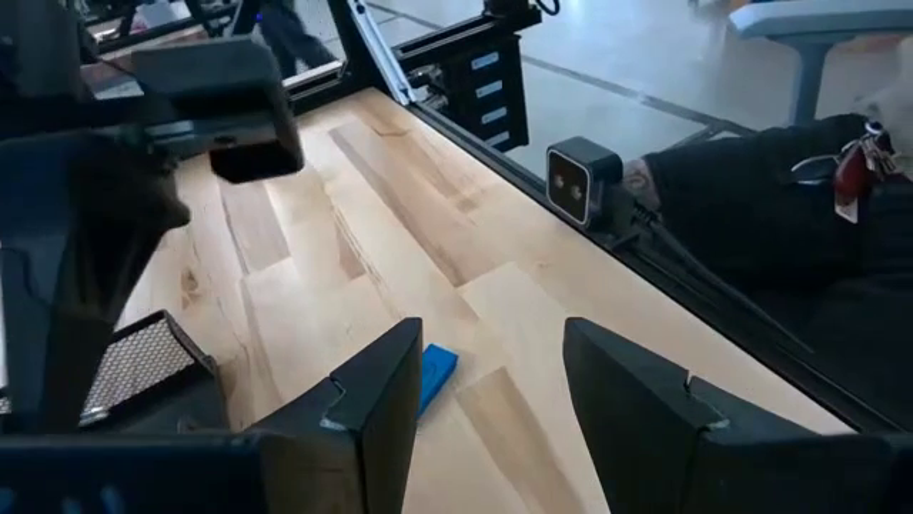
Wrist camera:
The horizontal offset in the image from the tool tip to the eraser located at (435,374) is 2.4cm to the left.
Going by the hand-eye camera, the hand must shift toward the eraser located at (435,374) down.
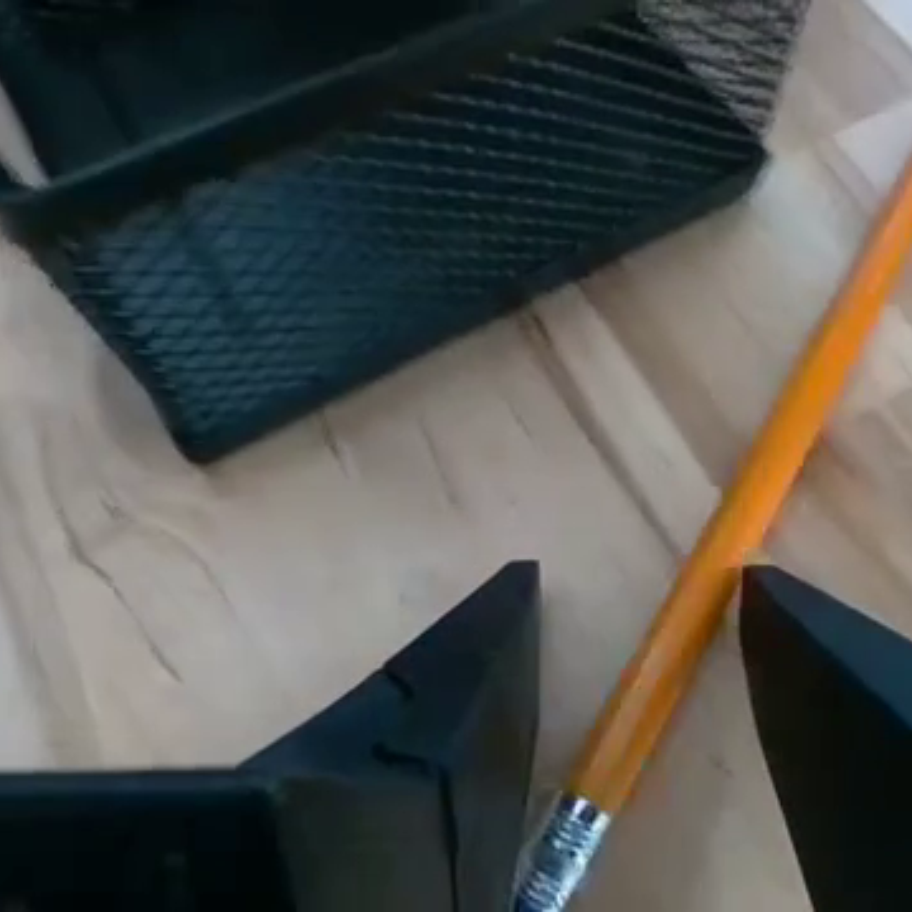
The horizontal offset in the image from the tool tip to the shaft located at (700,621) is 0.6cm to the right.
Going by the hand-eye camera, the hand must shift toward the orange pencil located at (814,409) up.
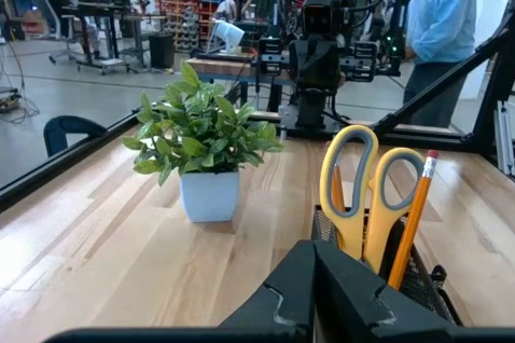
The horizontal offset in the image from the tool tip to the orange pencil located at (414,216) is 7.4cm to the right.
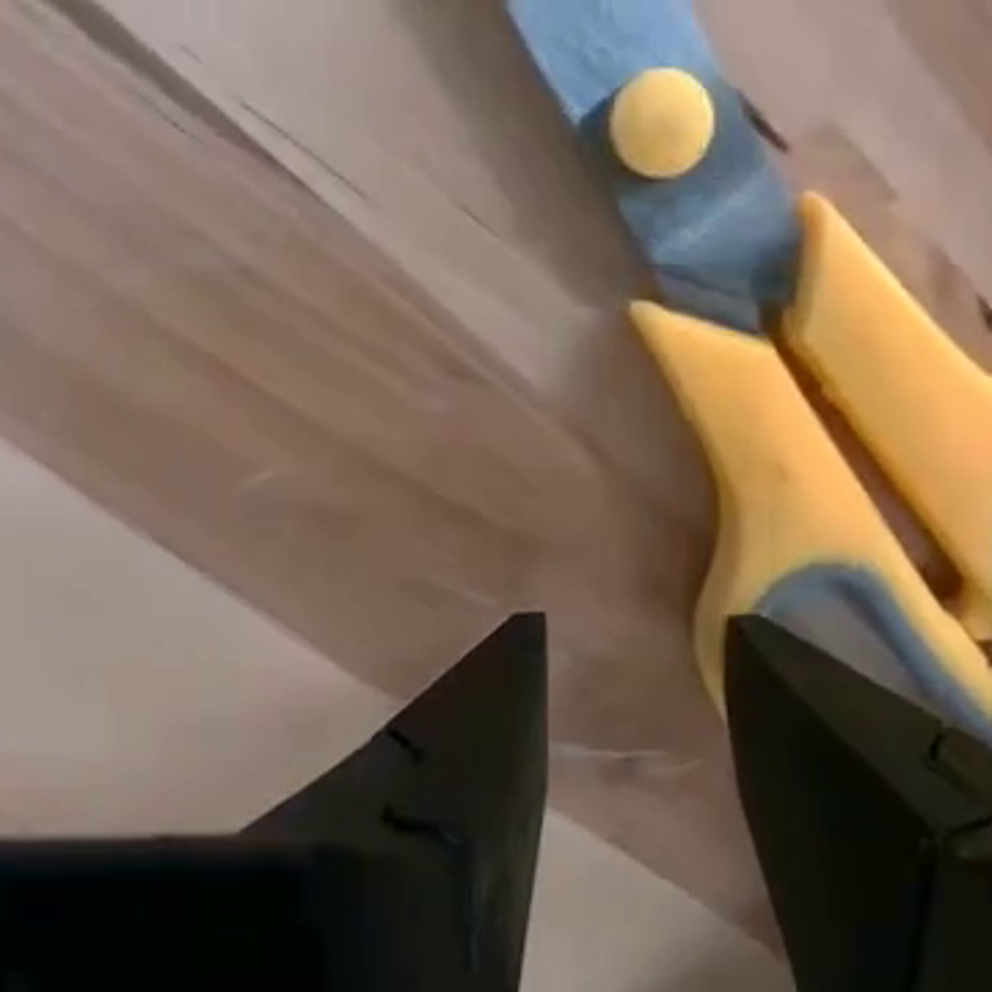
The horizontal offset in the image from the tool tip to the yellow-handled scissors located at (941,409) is 3.4cm to the right.
